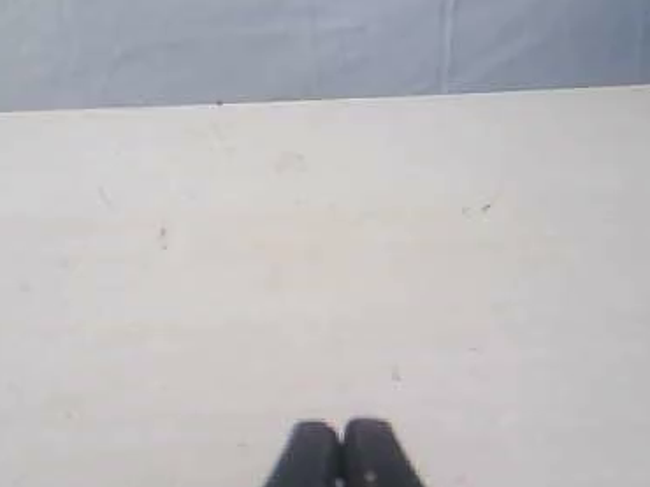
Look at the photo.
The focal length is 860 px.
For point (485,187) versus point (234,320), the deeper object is point (485,187).
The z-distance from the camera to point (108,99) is 82.5 centimetres.
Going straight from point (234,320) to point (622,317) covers 19.7 centimetres.
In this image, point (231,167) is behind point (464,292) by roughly 12.6 centimetres.
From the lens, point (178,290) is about 46.9 centimetres away.
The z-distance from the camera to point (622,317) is 43.4 centimetres.
